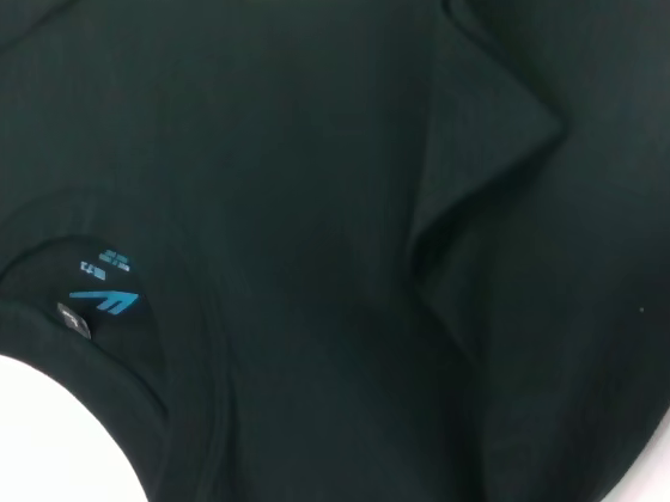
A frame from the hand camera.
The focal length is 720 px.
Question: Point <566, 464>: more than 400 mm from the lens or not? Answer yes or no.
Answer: no

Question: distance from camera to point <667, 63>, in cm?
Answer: Roughly 20.3 cm from the viewpoint.

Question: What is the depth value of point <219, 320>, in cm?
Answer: I'd estimate 27.6 cm.

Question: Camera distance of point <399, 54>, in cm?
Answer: It's 25.0 cm away.

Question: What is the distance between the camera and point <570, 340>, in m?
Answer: Estimated at 0.208 m.

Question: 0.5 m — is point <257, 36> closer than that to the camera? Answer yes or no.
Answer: yes

